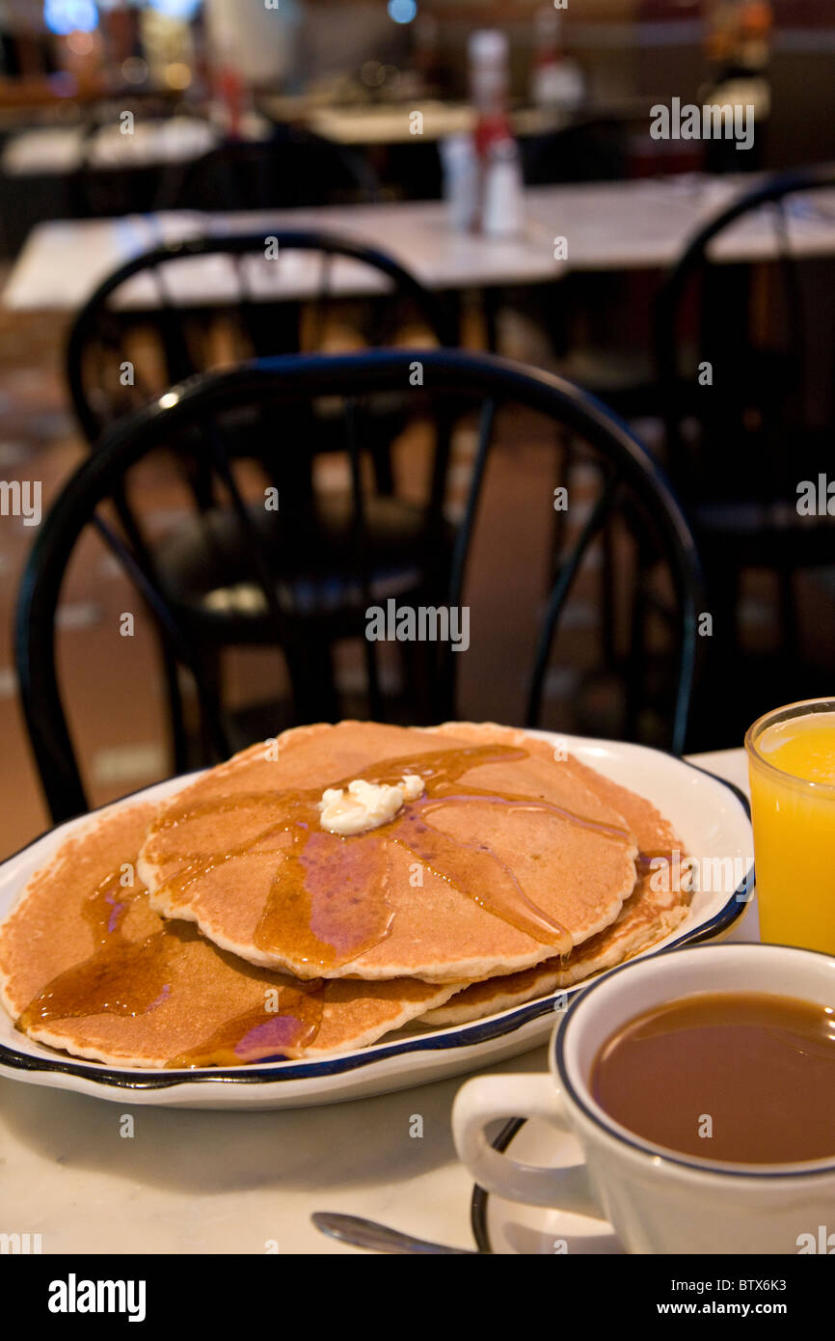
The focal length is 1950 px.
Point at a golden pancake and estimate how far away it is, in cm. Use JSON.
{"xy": [397, 874], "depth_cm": 66.3}
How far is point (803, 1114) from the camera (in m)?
0.55
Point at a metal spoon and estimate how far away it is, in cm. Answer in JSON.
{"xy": [377, 1235], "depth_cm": 59.1}
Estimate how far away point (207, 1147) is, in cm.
63.9
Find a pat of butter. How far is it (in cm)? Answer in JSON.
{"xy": [364, 805], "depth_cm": 68.7}
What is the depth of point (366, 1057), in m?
0.62
